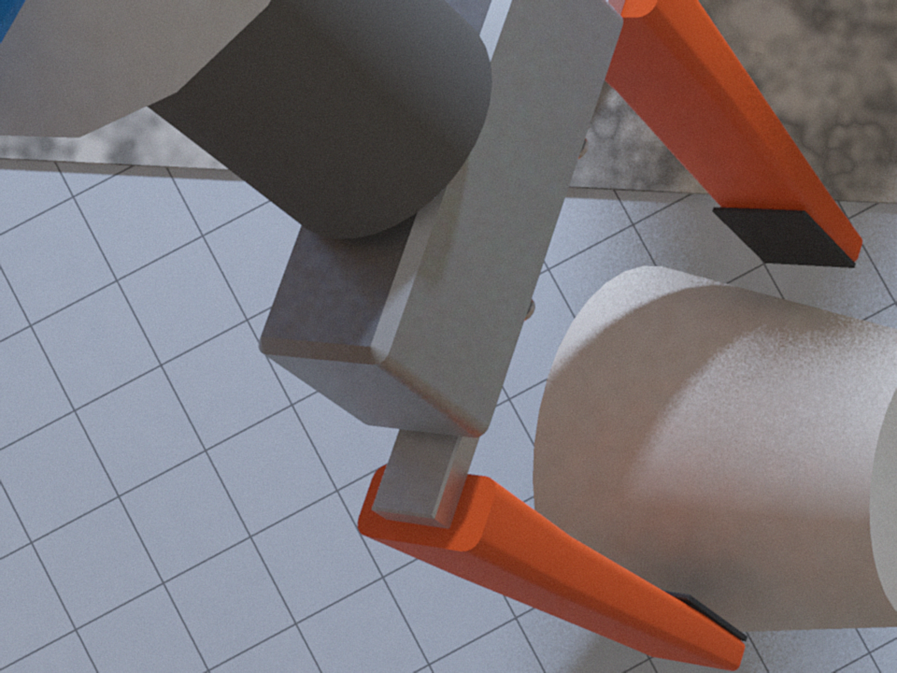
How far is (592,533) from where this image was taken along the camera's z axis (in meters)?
0.536

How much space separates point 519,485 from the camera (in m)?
0.629

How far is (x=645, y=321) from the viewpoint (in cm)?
54.2

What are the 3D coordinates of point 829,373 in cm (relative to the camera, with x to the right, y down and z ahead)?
(8.1, 0.8, 51.6)

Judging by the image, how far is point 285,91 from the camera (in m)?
0.387

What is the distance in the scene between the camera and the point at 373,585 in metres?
0.625

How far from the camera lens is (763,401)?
51.7 centimetres

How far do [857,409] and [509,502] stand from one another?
99 millimetres

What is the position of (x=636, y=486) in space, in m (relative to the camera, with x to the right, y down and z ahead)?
(0.041, 0.033, 0.528)

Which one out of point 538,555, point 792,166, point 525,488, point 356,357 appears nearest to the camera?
point 356,357

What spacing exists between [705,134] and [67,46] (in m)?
0.199

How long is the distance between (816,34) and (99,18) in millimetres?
337

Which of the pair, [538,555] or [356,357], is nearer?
[356,357]

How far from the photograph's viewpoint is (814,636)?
2.046 ft

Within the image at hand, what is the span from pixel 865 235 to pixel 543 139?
0.704ft

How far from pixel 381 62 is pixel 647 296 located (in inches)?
6.62

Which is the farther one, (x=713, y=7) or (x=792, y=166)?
(x=713, y=7)

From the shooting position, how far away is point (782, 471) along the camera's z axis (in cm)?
51.1

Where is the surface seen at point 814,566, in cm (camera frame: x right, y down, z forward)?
(7.8, 4.9, 51.3)

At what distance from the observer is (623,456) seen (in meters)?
0.529

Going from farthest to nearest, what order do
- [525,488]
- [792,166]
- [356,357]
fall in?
[525,488], [792,166], [356,357]

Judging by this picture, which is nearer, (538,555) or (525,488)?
(538,555)

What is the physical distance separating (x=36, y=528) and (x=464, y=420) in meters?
0.226
